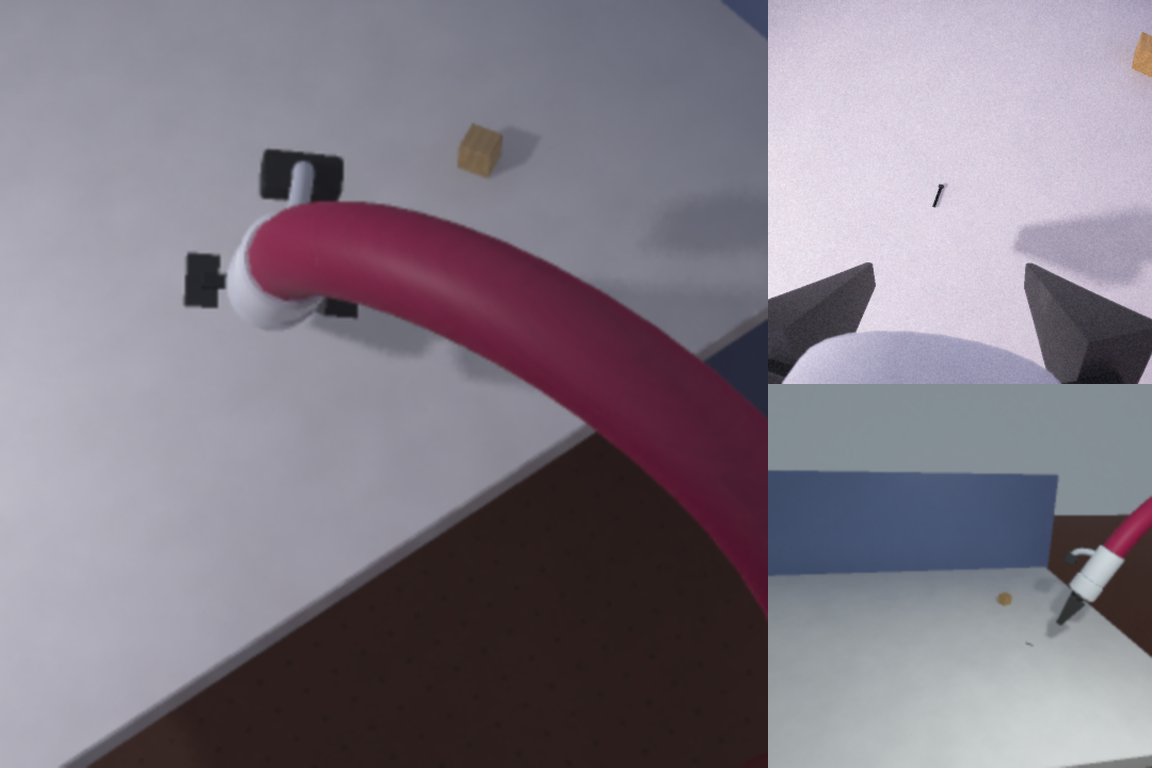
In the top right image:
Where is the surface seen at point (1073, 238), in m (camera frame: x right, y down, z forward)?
(0.084, 0.034, 0.187)

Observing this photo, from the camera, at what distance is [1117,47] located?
22.5cm

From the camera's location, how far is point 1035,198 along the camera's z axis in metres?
0.20

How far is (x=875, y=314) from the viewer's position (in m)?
0.20

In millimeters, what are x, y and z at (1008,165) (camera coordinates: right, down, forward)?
(39, -21, 215)

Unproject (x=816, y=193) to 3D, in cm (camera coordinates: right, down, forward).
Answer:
(-14.8, 0.2, 25.4)

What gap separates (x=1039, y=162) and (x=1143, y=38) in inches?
6.64

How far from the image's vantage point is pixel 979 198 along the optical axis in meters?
0.21

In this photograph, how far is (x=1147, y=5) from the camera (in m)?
0.23

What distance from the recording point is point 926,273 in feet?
0.67

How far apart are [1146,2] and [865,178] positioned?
407 mm

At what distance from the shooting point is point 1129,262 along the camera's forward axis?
0.17m

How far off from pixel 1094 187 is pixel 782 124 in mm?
371

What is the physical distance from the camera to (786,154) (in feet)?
0.93

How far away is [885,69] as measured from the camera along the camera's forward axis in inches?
11.11

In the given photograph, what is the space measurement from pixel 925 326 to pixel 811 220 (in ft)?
0.50
